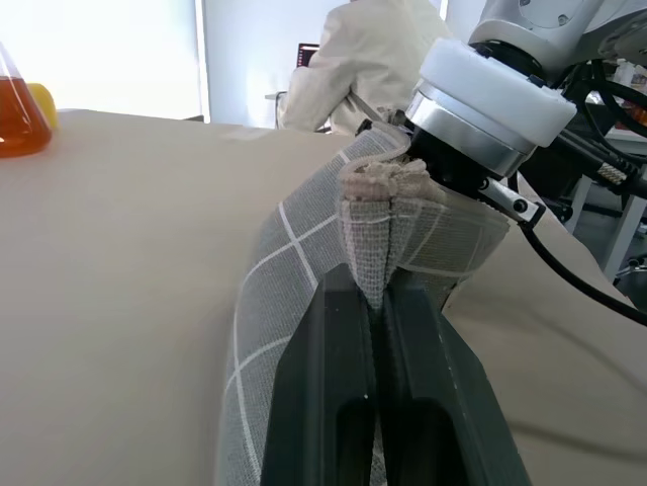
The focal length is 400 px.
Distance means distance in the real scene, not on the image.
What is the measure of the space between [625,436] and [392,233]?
0.544 feet

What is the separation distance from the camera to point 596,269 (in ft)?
0.914

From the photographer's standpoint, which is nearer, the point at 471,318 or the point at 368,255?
the point at 368,255

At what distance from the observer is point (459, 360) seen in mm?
65

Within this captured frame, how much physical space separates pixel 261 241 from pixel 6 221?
0.306m

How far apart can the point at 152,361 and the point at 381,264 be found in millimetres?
158

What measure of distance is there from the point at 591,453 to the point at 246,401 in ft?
0.463

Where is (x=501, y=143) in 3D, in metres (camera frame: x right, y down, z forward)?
(0.064, -0.037, 0.143)

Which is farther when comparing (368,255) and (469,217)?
(469,217)

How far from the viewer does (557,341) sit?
0.718ft

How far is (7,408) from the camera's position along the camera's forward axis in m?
0.165

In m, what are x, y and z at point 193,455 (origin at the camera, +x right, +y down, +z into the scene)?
(-0.049, 0.078, 0.147)

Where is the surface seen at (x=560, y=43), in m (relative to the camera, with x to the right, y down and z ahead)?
(0.105, -0.091, 0.176)

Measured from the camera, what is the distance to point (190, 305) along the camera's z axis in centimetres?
23.3

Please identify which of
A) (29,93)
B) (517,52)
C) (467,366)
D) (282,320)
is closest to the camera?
(467,366)

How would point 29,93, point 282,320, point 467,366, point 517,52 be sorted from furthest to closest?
point 29,93 → point 517,52 → point 282,320 → point 467,366

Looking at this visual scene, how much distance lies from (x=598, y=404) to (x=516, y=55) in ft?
0.534

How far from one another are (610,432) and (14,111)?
0.631 m

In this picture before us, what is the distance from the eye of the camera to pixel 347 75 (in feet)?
3.833

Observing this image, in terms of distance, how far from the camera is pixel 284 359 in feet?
0.219

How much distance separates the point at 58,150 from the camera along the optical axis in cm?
55.1

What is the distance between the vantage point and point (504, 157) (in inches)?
5.76
